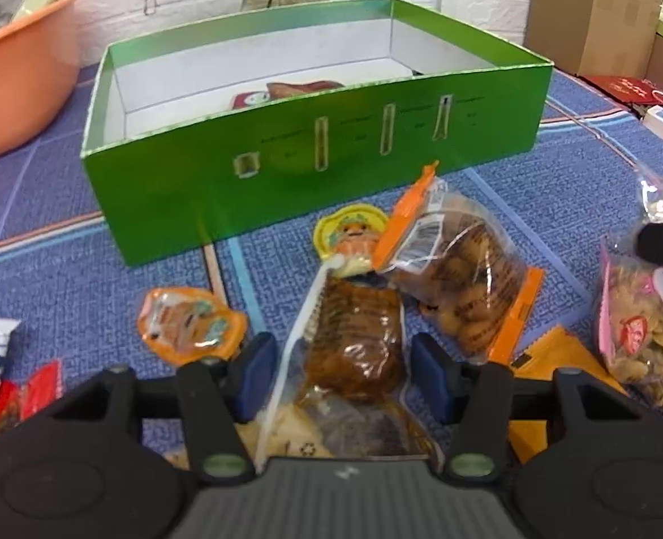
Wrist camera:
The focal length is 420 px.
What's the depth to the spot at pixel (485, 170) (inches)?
10.0
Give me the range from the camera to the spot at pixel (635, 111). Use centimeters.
50.7
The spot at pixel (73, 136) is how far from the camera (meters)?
0.314
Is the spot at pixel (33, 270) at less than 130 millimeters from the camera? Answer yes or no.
no
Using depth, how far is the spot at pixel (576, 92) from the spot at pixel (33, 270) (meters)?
0.497
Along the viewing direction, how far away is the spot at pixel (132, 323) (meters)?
0.178
